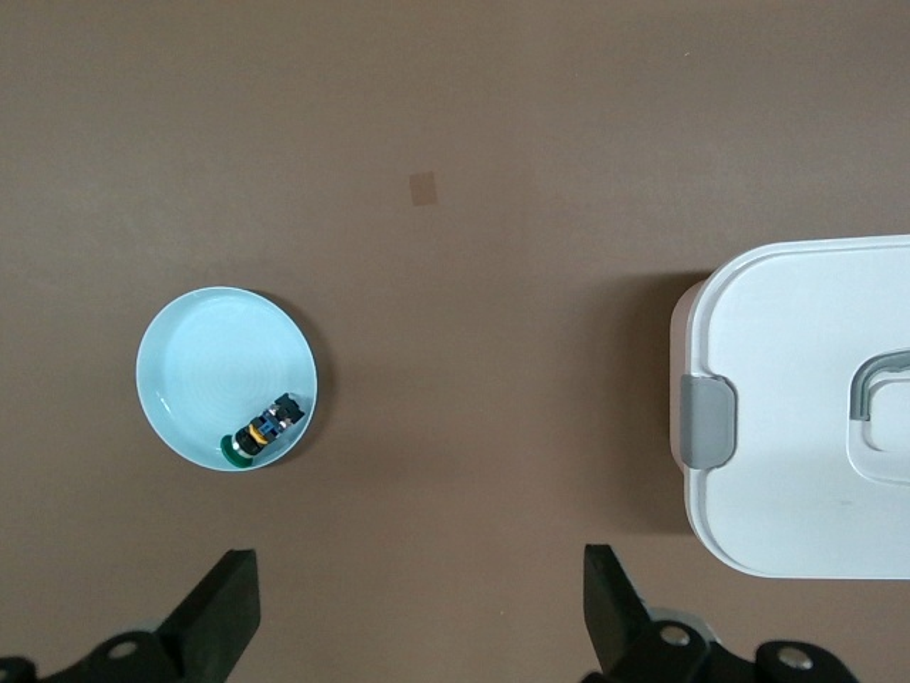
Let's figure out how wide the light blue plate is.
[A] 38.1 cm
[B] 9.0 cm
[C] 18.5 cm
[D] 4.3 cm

[C] 18.5 cm

